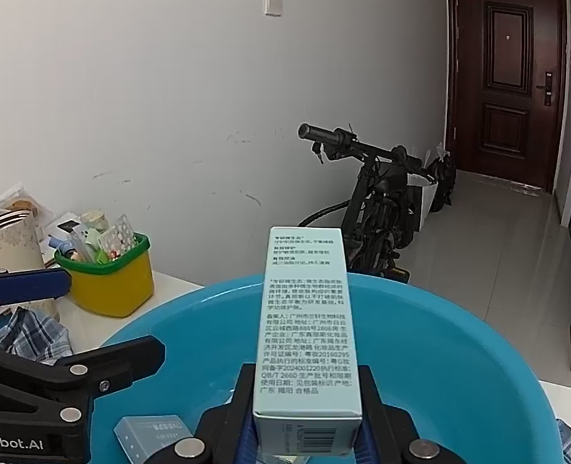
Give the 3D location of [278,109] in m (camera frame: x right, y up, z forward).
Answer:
(-0.029, 0.437, 1.323)

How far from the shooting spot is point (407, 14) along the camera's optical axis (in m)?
2.249

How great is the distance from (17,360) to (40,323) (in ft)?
1.245

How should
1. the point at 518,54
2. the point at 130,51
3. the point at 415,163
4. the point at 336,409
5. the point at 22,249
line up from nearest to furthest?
the point at 336,409 < the point at 22,249 < the point at 130,51 < the point at 415,163 < the point at 518,54

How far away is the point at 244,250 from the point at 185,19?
783mm

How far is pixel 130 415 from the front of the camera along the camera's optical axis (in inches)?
10.70

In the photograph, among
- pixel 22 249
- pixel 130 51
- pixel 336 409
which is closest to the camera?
pixel 336 409

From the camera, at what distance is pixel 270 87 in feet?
4.145

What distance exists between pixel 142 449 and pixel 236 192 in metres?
1.038

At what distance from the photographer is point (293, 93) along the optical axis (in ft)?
4.514

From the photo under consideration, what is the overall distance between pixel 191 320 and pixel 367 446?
284 millimetres

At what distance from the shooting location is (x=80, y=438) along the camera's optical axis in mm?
93

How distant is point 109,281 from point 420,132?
287.4 cm

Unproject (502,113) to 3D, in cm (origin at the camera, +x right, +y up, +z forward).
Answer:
(213.9, 124.6, 329.1)

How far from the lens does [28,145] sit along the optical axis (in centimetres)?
63.5

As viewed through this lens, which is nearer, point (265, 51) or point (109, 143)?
point (109, 143)

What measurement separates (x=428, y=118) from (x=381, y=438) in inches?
131.05

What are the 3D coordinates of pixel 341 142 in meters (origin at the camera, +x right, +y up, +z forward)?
(0.129, 0.215, 0.889)

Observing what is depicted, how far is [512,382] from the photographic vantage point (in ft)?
0.723

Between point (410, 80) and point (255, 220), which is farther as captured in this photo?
point (410, 80)

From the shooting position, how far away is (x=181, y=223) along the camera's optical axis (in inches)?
41.64

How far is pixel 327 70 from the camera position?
5.081ft

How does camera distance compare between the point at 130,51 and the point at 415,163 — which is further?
the point at 415,163
